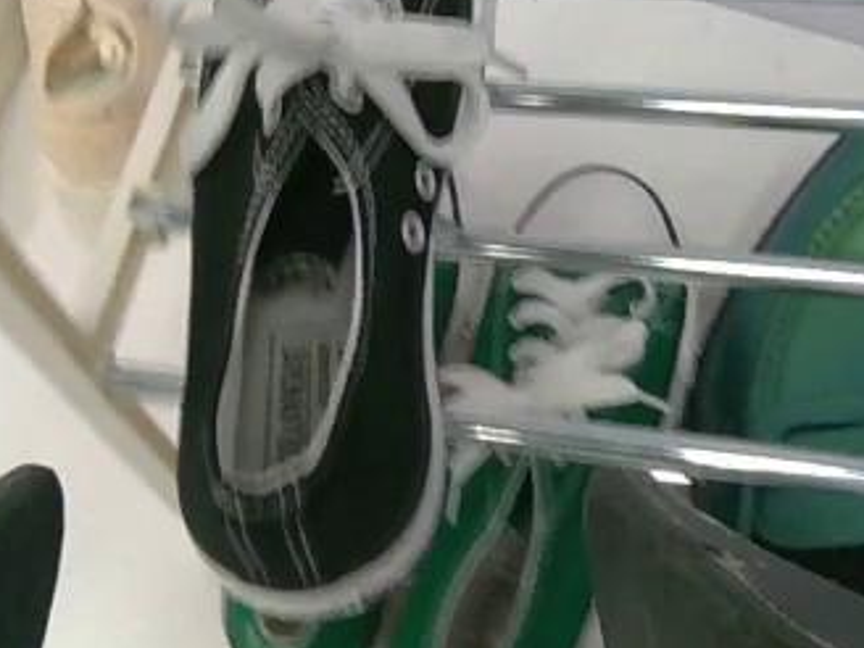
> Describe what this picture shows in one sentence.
A black shoe with white laces is in front of a rack with metal bars, with green shoes behind it and dark gripper fingers at the bottom edge.
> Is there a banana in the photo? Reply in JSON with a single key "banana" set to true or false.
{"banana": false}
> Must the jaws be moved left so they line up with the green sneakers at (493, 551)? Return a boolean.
False
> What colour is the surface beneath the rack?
White or off-white
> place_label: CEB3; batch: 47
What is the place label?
CEB3
